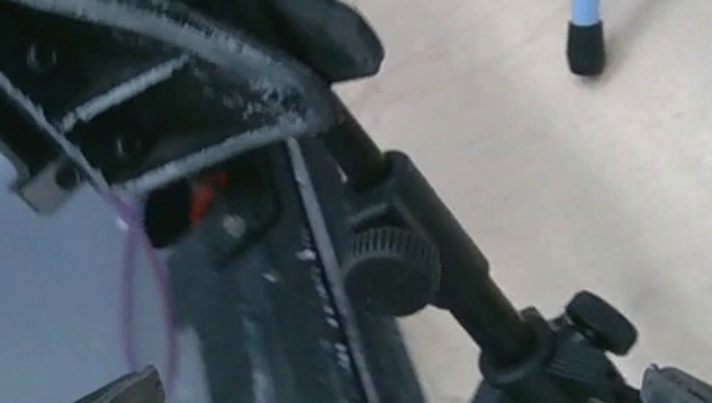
Would the tripod @ column 530, row 366 be more than 15 centimetres from the camera in this shot?
yes
Please tell me the depth of the point at column 55, row 302 as seen from the camera. [cm] Roughly is fine.
~73 centimetres
Guess how far the point at column 555, row 215 is from the lens. [cm] Roughly is fine.
~41 centimetres
How far does the camera sit from the point at column 419, row 390? [cm] Roughly is fine.
~44 centimetres
What depth would a depth sensor at the camera report for the point at column 458, row 119? [cm] Roughly is fine.
~48 centimetres
Estimate depth: the point at column 384, row 125. [cm] Roughly is fine.
~52 centimetres
What depth does the camera see the point at column 90, row 55 at? [cm] Roughly is fine.
~21 centimetres
Find the distance between the point at column 419, row 390 and the tripod @ column 530, row 366. [cm] Roughly is fine.
~23 centimetres
